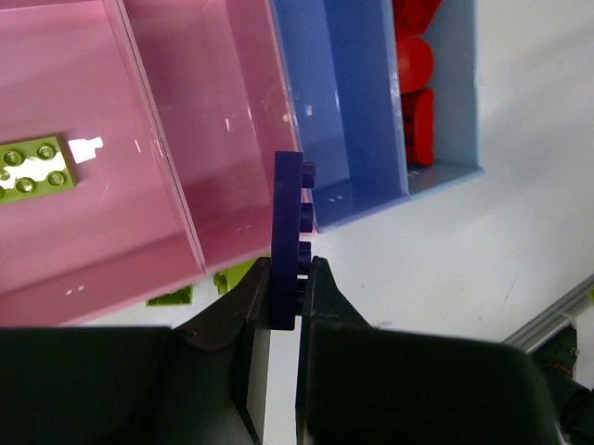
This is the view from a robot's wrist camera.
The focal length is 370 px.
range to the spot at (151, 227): 10.3 in.
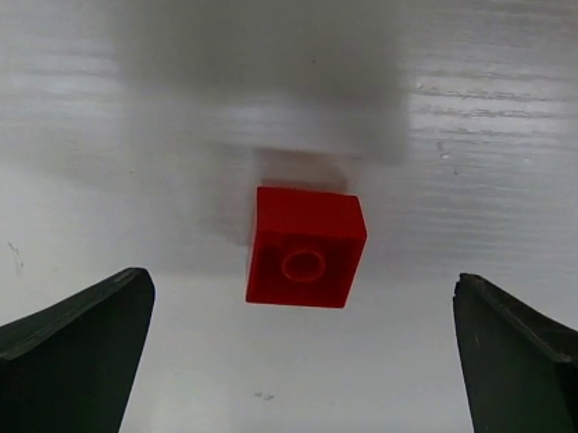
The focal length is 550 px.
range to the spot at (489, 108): 6.1 in.
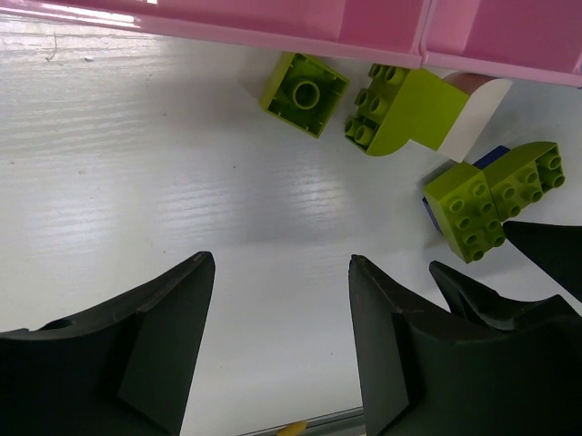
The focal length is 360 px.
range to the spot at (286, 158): 8.1 in.
